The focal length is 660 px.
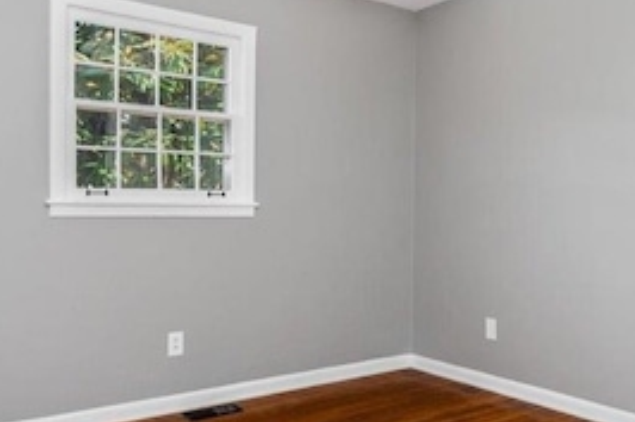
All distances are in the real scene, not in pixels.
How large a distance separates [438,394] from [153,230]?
6.21ft

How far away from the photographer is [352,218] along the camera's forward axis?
14.4 feet

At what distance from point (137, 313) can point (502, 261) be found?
81.9 inches

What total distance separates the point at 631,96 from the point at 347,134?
5.97ft

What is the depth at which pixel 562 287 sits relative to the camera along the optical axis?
354cm

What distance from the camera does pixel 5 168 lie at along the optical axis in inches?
132

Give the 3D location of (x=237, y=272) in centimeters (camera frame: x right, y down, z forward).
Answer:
(-43, 36, 397)

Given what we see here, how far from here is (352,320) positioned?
14.4ft

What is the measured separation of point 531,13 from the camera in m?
3.76

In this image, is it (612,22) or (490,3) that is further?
(490,3)

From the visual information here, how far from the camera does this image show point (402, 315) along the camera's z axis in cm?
461

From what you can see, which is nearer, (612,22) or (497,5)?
(612,22)

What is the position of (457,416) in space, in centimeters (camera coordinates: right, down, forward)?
(78, 111, 353)

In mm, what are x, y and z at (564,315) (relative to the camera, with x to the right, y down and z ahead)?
(1390, 587, 3527)

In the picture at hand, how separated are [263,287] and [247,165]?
73cm

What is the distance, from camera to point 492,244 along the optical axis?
158 inches

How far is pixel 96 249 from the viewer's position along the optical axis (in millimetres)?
3558

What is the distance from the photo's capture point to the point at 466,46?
13.8 feet

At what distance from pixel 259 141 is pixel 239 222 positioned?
49cm

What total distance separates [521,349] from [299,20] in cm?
242
